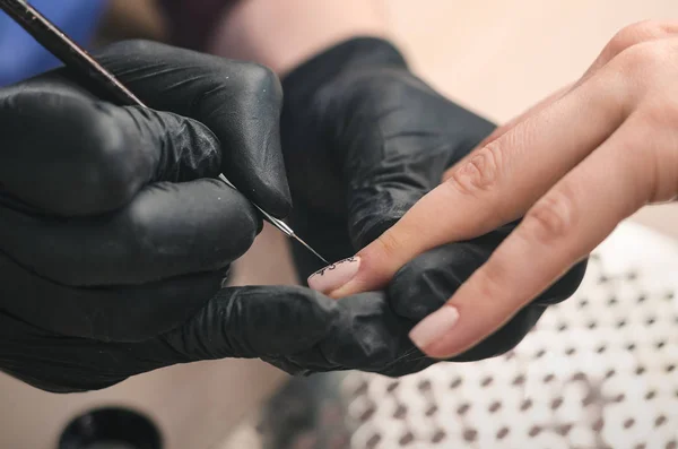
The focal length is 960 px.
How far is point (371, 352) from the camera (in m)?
0.226
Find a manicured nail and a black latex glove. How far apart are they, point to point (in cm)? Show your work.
Manicured nail: at (434, 327), depth ≈ 22.6 cm
Black latex glove: at (372, 188), depth ≈ 28.1 cm
Difference across the image ≈ 3.7 cm
Depth difference = 28.1 − 22.6 = 5.5 cm
Total distance = √(difference across the image² + depth difference²) = √(3.7² + 5.5²) = 6.6 cm
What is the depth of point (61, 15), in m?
0.358
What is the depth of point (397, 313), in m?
0.235
